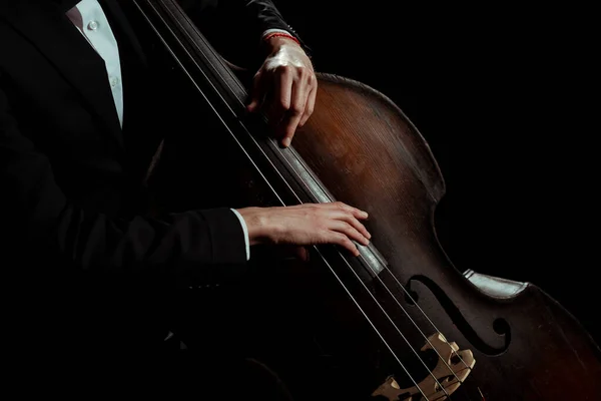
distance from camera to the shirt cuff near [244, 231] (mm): 1028
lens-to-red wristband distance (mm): 1321
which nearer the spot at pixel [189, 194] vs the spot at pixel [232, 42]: spot at pixel [189, 194]
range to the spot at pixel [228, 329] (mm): 1167
